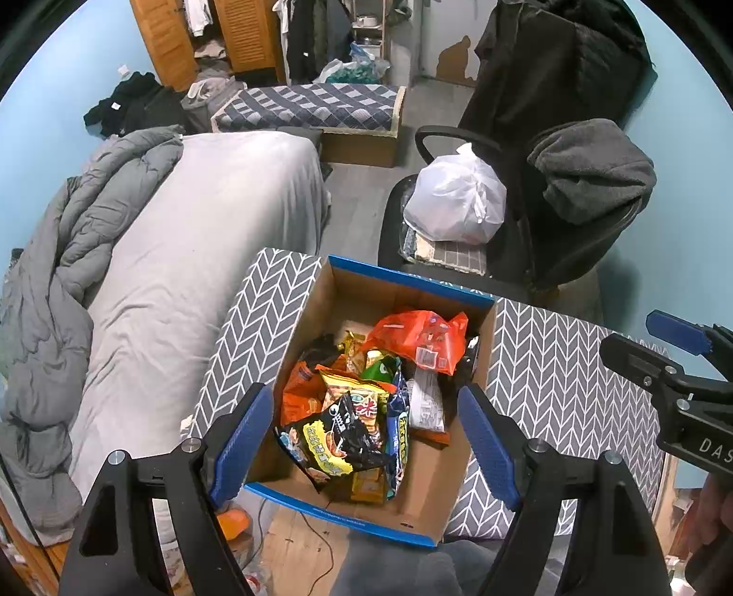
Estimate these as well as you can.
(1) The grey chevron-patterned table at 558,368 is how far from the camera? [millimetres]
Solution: 383 mm.
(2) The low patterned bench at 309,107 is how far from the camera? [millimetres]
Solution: 1242 mm.
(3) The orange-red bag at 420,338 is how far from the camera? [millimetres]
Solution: 322 mm.
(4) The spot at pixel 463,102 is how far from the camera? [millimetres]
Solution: 1925 mm.
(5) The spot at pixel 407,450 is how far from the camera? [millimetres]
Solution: 280 mm.
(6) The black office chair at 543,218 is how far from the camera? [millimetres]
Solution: 616 mm.
